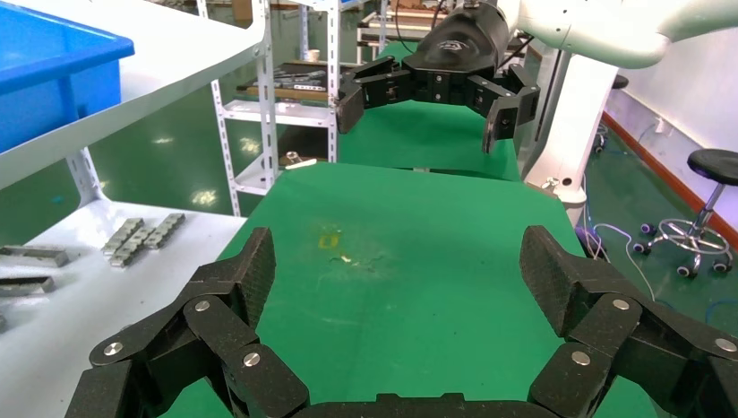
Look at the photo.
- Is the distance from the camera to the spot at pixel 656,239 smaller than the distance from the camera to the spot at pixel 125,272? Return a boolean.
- False
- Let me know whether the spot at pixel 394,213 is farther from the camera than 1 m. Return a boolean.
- False
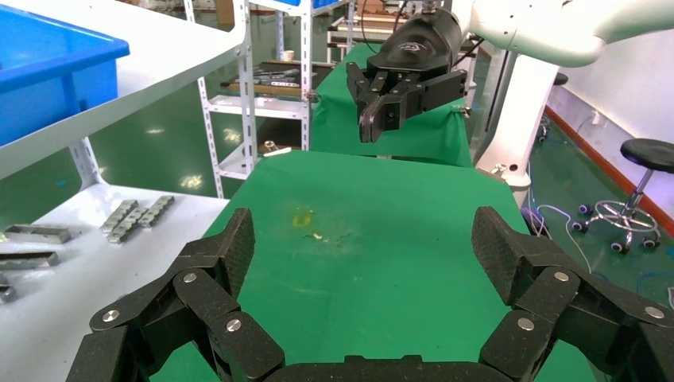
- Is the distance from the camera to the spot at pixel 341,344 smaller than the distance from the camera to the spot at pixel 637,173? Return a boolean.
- True
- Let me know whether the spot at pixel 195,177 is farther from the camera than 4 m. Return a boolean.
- False
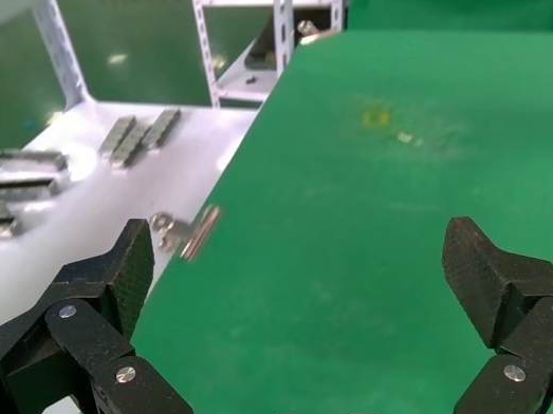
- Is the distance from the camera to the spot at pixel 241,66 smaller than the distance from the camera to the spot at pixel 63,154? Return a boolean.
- False
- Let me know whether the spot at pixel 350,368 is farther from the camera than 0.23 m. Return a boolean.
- True
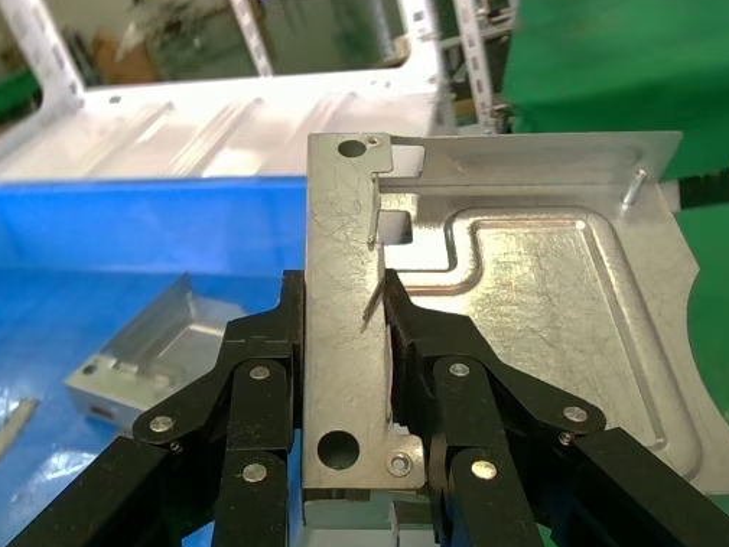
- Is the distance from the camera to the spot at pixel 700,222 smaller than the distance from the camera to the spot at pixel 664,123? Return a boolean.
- True
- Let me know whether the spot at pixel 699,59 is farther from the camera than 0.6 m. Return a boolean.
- True
